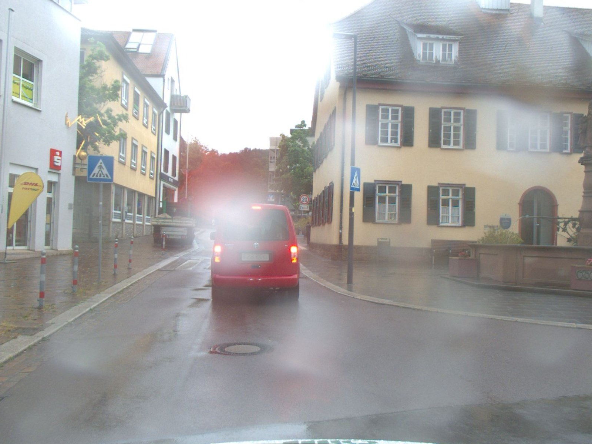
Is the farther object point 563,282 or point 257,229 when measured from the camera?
point 563,282

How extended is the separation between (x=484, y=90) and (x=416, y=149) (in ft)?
11.8

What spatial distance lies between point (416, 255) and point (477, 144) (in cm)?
513

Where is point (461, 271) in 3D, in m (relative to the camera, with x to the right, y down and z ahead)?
(4.62, 1.31, 16.61)

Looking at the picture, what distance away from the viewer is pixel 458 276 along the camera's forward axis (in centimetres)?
1686

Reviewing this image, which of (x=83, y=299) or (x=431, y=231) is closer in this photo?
(x=83, y=299)

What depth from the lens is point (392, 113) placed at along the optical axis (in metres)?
28.9

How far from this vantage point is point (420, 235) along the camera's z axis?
80.3 feet

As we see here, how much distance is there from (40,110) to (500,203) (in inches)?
705

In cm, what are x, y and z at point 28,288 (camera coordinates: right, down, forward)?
(-435, 103, 972)

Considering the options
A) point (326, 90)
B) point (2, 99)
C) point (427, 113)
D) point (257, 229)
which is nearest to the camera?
point (257, 229)

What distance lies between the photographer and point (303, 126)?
4211 centimetres

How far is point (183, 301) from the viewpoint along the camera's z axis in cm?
1123

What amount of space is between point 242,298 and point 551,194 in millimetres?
18188

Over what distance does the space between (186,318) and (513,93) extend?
1956cm

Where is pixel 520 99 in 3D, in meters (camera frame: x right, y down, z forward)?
(9.43, -4.89, 24.98)

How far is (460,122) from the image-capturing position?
24.9m

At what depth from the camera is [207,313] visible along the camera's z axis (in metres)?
10.9

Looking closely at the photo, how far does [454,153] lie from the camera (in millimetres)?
24734

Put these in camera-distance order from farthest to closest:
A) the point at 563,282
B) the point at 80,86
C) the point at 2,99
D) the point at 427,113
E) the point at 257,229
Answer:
1. the point at 427,113
2. the point at 80,86
3. the point at 2,99
4. the point at 563,282
5. the point at 257,229

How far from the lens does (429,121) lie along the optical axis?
2471 cm

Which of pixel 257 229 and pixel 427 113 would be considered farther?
pixel 427 113

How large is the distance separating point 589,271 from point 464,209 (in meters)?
11.8
